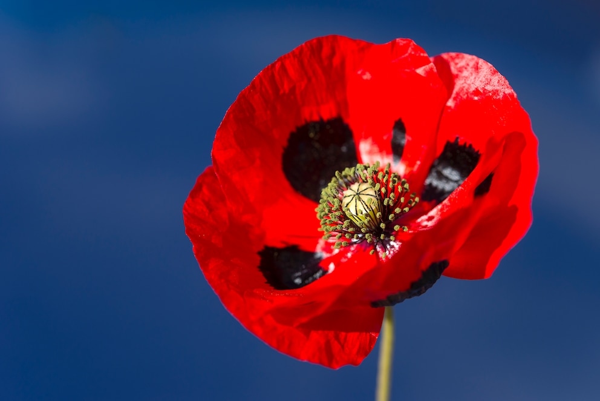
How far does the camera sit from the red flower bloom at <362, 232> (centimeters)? 21.1cm
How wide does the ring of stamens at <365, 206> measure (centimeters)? 2.0cm
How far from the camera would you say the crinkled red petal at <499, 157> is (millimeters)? 176mm
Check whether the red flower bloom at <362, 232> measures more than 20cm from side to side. no
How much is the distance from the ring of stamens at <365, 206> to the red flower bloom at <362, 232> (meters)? 0.007m
